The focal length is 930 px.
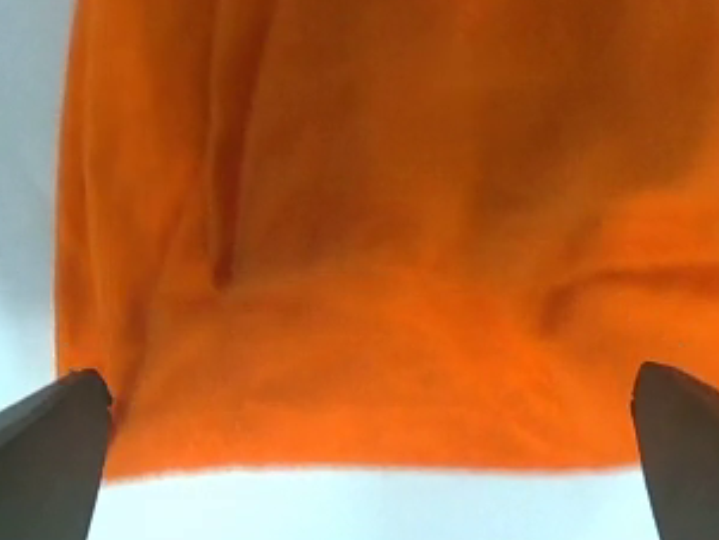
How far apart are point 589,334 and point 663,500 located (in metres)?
0.050

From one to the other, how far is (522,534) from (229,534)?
0.085m

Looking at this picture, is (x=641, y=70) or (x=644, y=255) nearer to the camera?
(x=641, y=70)

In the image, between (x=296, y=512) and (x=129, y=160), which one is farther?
(x=296, y=512)

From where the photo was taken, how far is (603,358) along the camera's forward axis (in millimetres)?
186

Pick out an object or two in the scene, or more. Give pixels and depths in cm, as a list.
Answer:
- orange t-shirt (565, 58): 12.2 cm

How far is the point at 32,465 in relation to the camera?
119 millimetres

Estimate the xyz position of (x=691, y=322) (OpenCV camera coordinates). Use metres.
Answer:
(0.068, 0.011, 0.189)

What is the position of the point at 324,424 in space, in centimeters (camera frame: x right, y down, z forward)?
(-0.7, 3.0, 18.2)

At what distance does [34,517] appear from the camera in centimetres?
11.9

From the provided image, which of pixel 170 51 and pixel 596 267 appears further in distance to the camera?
pixel 596 267

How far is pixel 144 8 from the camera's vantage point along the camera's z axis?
4.79 inches

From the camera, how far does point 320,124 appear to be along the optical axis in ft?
0.427

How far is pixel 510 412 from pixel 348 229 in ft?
0.241

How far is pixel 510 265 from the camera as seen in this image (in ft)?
0.527

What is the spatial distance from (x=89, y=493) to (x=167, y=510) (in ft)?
0.229

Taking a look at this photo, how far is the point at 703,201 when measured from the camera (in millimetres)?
164

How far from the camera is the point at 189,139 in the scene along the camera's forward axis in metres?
0.137
